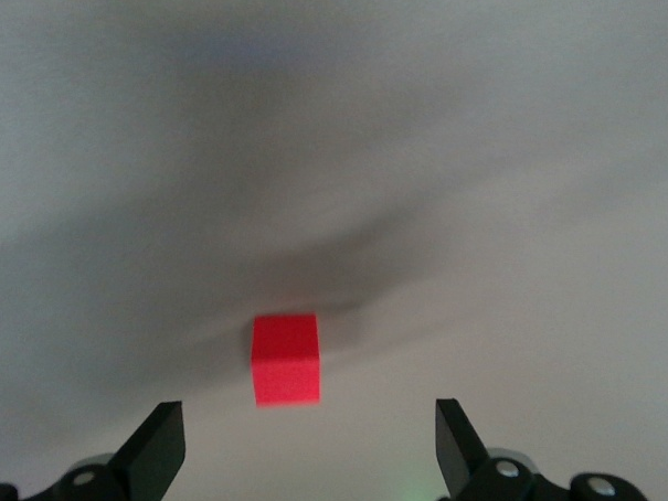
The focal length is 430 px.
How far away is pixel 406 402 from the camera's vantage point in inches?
11.69

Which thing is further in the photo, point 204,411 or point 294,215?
point 204,411

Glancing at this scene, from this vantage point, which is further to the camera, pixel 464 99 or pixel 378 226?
pixel 378 226

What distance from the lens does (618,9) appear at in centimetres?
16.6

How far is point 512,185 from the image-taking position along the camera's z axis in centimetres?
20.7

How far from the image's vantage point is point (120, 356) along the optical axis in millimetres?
252

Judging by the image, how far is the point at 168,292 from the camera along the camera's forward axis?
22.8 cm

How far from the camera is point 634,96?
18.7cm

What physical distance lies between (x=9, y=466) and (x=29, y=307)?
0.525 ft

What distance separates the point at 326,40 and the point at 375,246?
0.101 metres

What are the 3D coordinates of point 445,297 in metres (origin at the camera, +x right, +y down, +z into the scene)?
(0.064, 0.027, 0.245)

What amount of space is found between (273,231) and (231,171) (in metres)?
0.036

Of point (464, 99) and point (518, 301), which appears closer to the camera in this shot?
point (464, 99)

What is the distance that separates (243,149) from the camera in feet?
0.614

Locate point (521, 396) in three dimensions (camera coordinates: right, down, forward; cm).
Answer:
(13.5, 10.5, 30.4)

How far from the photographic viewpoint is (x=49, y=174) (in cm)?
18.7

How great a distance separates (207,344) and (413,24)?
0.650 ft

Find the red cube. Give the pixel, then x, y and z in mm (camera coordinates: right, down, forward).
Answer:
[286,361], at (-24, 57, 219)
